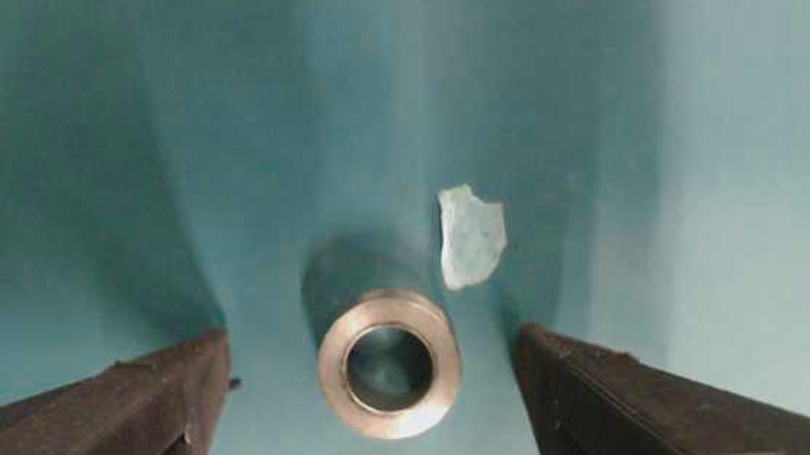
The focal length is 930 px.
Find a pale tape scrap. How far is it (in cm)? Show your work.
Pixel: (473, 233)
Opposite edges: (471, 187), (475, 285)
Apparent size = √((475 − 471)² + (285 − 187)²) = 98 px
Real size ≈ 1.8 cm
Depth = focal length × real size ÷ apparent size = 930 × 1.8 ÷ 98 = 17.1 cm
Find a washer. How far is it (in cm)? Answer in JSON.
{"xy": [387, 365], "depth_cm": 17.8}
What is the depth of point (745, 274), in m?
0.18
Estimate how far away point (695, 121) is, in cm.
17.0
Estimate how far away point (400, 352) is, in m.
0.18
